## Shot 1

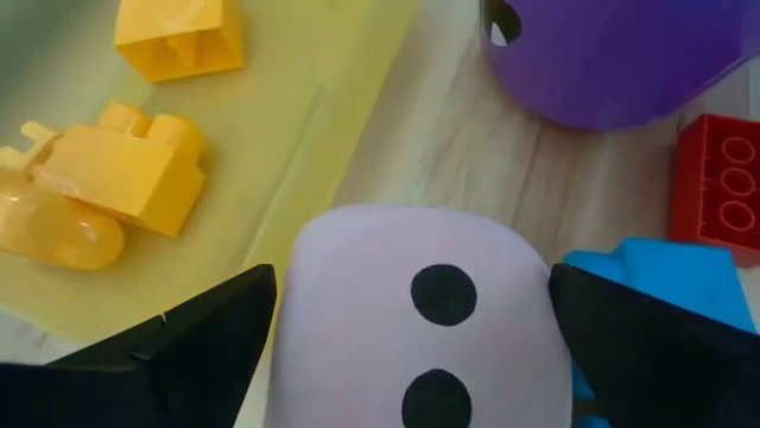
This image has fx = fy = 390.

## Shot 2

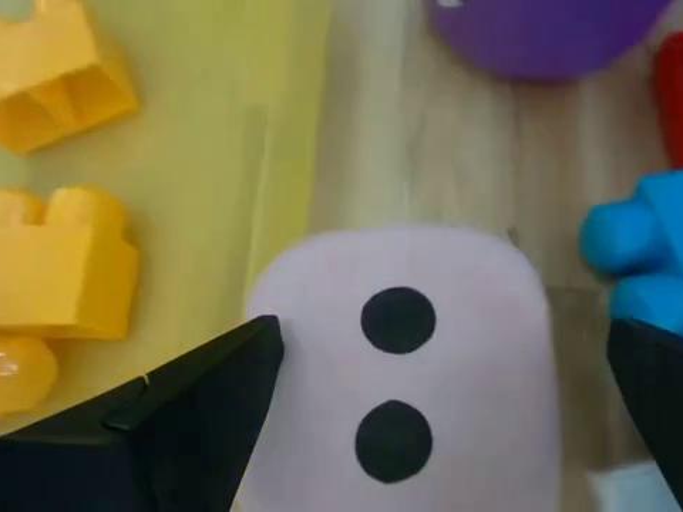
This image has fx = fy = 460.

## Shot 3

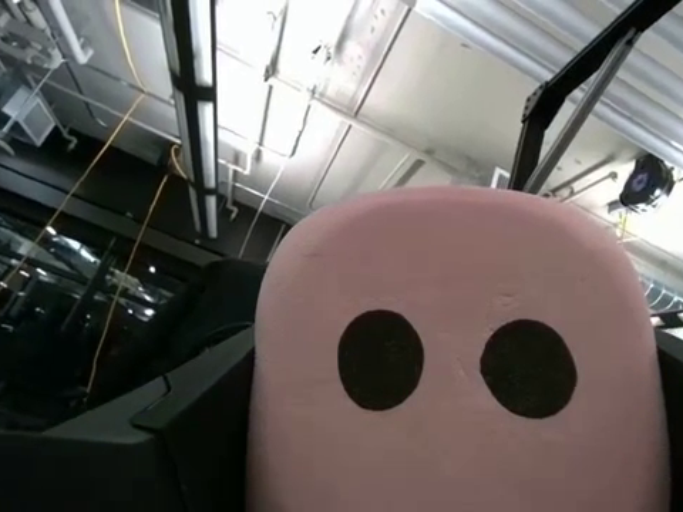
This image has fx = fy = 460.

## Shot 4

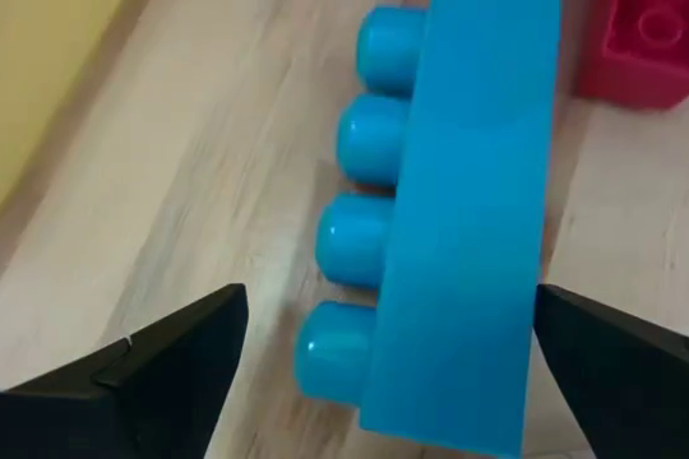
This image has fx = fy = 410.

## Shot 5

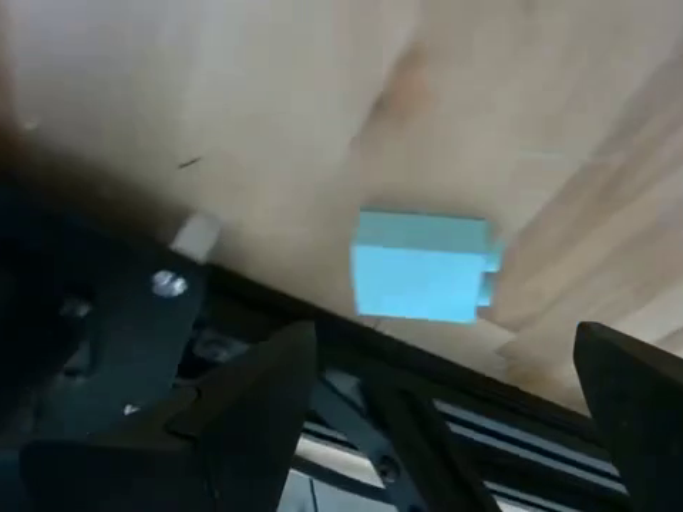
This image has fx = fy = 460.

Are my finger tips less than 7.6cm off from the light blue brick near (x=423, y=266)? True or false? True
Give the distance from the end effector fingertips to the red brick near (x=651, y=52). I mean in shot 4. The fingertips are 10.9cm from the red brick near (x=651, y=52).
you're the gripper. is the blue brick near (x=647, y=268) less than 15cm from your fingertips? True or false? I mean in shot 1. True
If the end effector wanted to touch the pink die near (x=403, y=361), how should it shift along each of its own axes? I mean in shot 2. Estimate: 1.1cm to the left, 0.0cm down and 0.9cm back.
